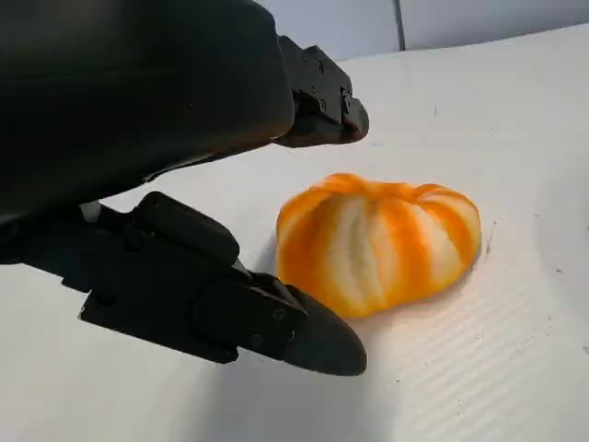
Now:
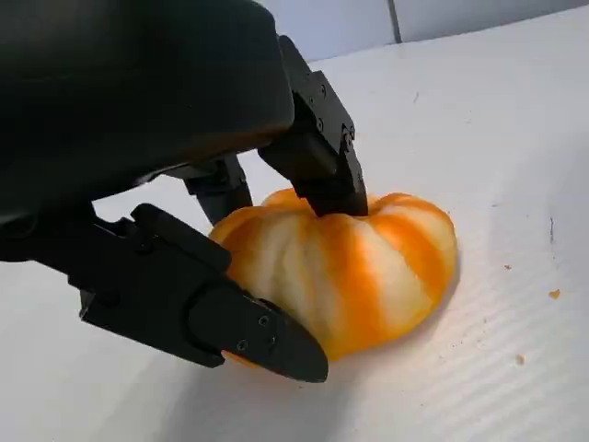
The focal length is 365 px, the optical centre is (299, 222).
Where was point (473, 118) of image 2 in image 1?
[495, 130]
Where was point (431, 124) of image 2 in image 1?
[456, 135]
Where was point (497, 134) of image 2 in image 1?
[521, 147]
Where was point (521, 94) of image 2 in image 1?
[535, 108]
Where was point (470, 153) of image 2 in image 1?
[500, 164]
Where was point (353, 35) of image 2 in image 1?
[359, 40]
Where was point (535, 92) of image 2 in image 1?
[548, 107]
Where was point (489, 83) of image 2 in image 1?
[503, 96]
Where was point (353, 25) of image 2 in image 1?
[359, 31]
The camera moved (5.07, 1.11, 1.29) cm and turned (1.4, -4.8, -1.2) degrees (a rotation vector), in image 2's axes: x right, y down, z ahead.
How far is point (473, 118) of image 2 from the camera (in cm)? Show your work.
Match in image 1: (495, 130)
Lens distortion: small
Without the rotation = (495, 130) rotated by (-1.4, 4.8, 1.2) degrees = (537, 140)
Disparity in x = 537 − 473 = 64 px
Pixels from centre = 537 − 299 = 238 px
Depth = (focal length × move right − pixels from centre × move ahead) / disparity = (365 × 5.07 − 238 × 1.29) / 64 = (1850.55 − 307.02) / 64 = 1543.53 / 64 = 24.1 cm
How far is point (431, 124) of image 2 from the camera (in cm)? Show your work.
Match in image 1: (456, 135)
Lens distortion: small
Without the rotation = (456, 135) rotated by (-1.4, 4.8, 1.2) degrees = (494, 145)
Disparity in x = 494 − 431 = 63 px
Pixels from centre = 494 − 299 = 195 px
Depth = (focal length × move right − pixels from centre × move ahead) / disparity = (365 × 5.07 − 195 × 1.29) / 63 = (1850.55 − 251.55) / 63 = 1599 / 63 = 25.4 cm
